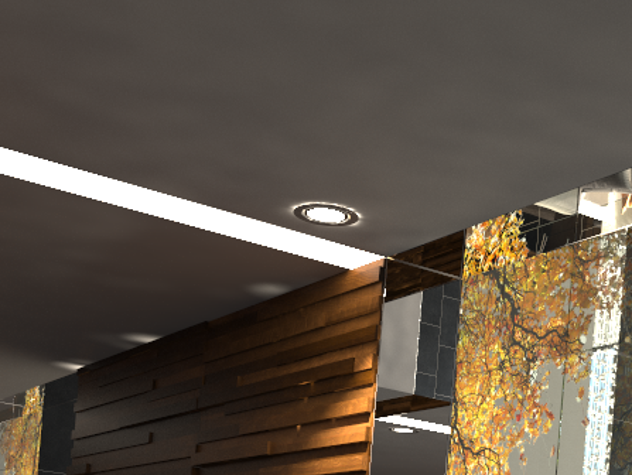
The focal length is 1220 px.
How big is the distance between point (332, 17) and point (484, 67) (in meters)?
0.35

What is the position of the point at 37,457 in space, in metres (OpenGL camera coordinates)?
(-1.76, -1.35, -7.74)

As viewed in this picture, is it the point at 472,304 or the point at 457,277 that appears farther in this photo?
the point at 472,304

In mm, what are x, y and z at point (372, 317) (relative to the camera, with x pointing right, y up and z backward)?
(181, -250, -4047)

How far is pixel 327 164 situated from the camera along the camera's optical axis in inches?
133

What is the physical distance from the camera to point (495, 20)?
2565 millimetres

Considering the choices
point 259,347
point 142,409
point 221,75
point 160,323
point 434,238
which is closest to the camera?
point 221,75

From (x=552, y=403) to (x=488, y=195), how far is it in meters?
1.83

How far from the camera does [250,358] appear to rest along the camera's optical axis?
475 cm

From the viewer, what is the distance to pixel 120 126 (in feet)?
10.8

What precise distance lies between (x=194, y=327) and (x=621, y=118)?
8.80 ft

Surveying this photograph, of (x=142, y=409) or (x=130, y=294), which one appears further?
(x=142, y=409)

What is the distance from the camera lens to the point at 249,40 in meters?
2.76

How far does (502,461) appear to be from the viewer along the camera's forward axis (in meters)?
5.23

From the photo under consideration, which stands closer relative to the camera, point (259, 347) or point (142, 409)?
point (259, 347)

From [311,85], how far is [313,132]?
0.85ft

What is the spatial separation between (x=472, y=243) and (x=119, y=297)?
5.39 ft

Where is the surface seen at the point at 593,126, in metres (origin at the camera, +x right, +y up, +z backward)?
(0.64, 0.25, -2.97)

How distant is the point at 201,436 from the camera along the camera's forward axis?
4.97 m

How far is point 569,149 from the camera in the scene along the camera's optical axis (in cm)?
310

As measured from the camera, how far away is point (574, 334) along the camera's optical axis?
5.04 meters

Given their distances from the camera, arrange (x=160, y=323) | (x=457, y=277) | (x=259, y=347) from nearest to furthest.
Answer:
(x=457, y=277) → (x=259, y=347) → (x=160, y=323)

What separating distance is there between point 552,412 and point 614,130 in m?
2.27
